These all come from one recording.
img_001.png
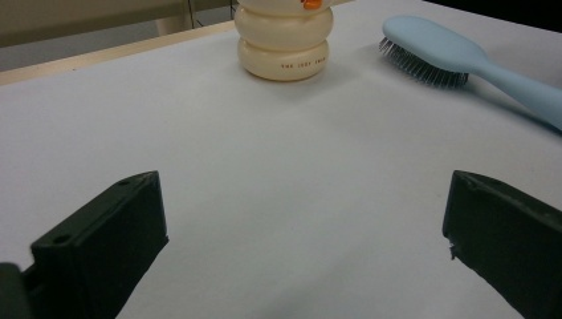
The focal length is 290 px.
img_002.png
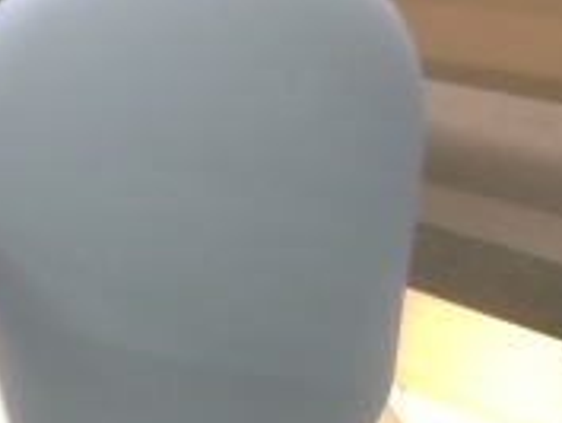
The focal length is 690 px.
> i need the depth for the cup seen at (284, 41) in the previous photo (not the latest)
10.9 inches
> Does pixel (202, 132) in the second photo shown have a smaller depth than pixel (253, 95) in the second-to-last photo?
yes
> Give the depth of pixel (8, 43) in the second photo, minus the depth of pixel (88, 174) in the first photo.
-4.4 inches
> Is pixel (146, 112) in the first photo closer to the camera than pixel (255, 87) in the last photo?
no
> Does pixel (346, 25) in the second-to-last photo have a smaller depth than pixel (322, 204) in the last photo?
no
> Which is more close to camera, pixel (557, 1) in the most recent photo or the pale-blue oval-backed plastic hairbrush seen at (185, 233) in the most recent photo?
the pale-blue oval-backed plastic hairbrush seen at (185, 233) in the most recent photo
